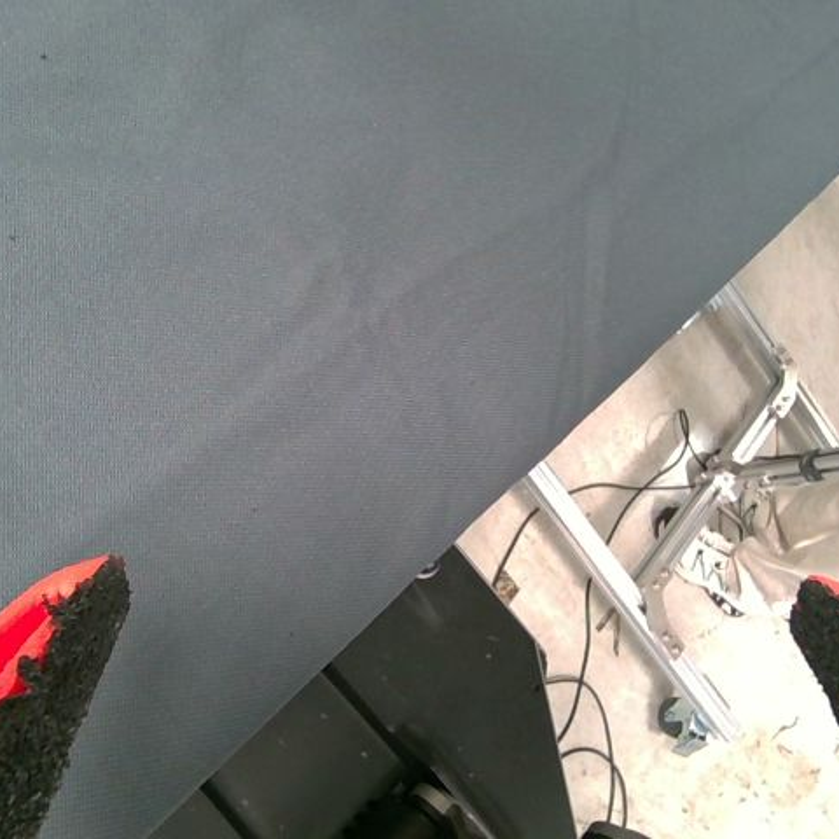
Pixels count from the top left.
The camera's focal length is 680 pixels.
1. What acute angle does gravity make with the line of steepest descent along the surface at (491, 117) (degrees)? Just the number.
90
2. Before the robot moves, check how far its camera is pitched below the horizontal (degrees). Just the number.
60
